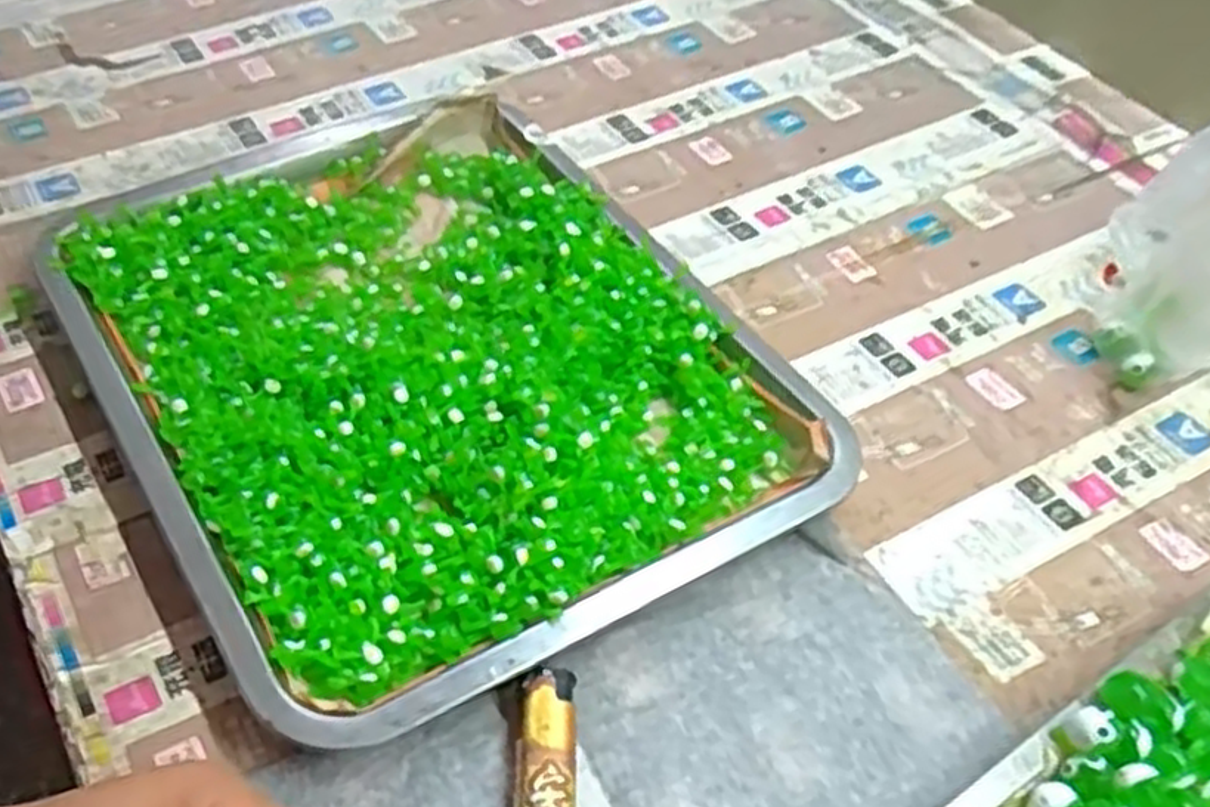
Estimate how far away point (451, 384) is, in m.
0.433
